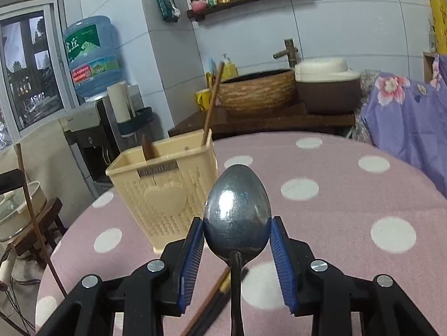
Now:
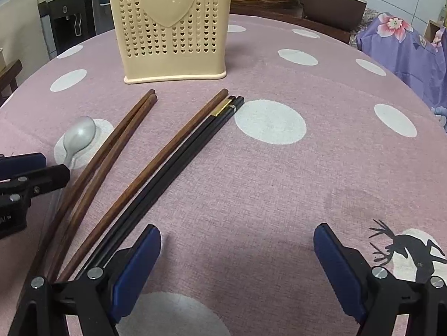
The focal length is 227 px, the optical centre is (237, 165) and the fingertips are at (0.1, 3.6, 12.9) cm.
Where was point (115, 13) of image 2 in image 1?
[129, 207]
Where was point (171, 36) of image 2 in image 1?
[179, 220]
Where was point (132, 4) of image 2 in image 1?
[140, 200]
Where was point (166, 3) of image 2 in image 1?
[166, 199]
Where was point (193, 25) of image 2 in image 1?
[194, 211]
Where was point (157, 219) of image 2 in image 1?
out of view
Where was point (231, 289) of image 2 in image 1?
out of view
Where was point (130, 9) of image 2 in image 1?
[140, 203]
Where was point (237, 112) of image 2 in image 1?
[243, 283]
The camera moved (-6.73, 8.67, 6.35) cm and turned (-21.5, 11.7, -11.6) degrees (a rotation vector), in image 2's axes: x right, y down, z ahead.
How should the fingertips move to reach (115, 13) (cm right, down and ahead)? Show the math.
Same point in image 1: (129, 207)
Lens distortion: too large to triangulate
Depth ≈ 17.9 cm
Right of the camera ≈ -13.3 cm
Down from the camera ≈ -16.7 cm
Offset = (right, down, depth) - fingertips = (-13.3, -16.7, 17.9) - (0.1, 3.6, 12.9) = (-13.4, -20.3, 5.0) cm
Between the fingers? no
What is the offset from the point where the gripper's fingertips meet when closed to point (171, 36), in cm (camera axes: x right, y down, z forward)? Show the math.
Same point in image 1: (179, 220)
Lens distortion: too large to triangulate
Depth ≈ 21.4 cm
Right of the camera ≈ -7.3 cm
Down from the camera ≈ -14.2 cm
Offset = (right, down, depth) - fingertips = (-7.3, -14.2, 21.4) - (0.1, 3.6, 12.9) = (-7.4, -17.8, 8.5) cm
Between the fingers? no
